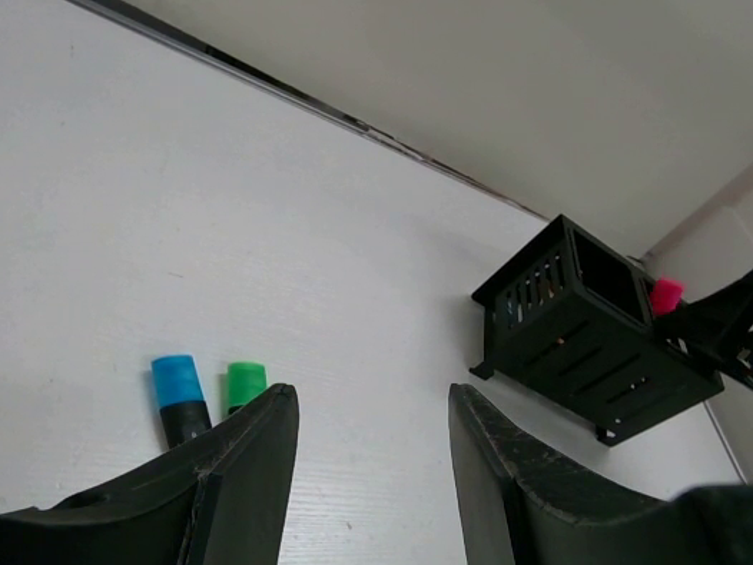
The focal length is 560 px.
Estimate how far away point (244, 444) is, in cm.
9.9
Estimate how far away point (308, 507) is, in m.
0.353
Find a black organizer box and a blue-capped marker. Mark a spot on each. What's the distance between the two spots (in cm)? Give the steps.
Black organizer box: pixel (569, 318), depth ≈ 45.6 cm
Blue-capped marker: pixel (181, 401), depth ≈ 32.7 cm
Gap in the image plane ≈ 27.2 cm
Depth gap = 45.6 − 32.7 = 12.9 cm
Distance = √(gap in the image plane² + depth gap²) = √(27.2² + 12.9²) = 30.1 cm
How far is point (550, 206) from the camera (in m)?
0.840
